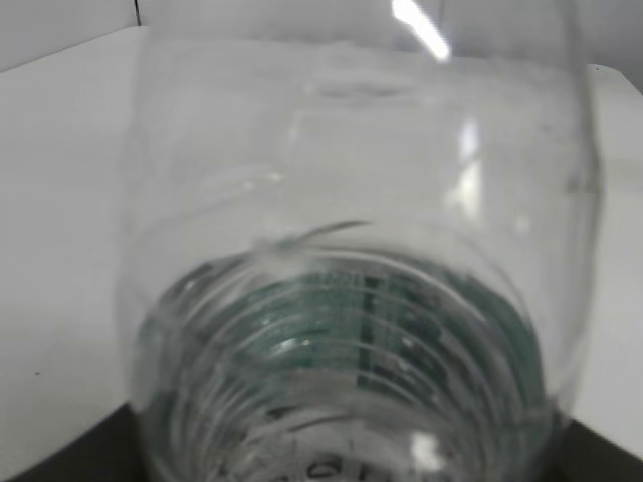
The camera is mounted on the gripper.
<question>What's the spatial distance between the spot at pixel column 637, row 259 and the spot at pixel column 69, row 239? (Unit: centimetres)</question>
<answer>Close to 26.8cm.</answer>
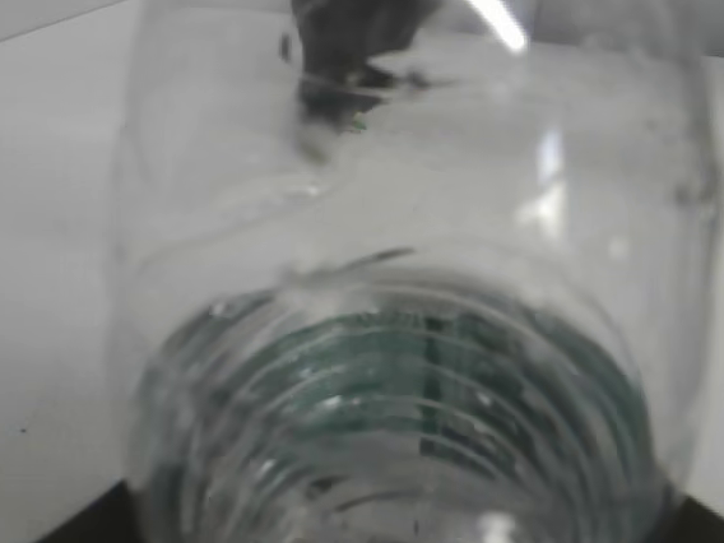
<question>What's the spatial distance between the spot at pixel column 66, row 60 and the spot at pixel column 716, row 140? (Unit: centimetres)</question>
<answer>Close to 41.1cm.</answer>
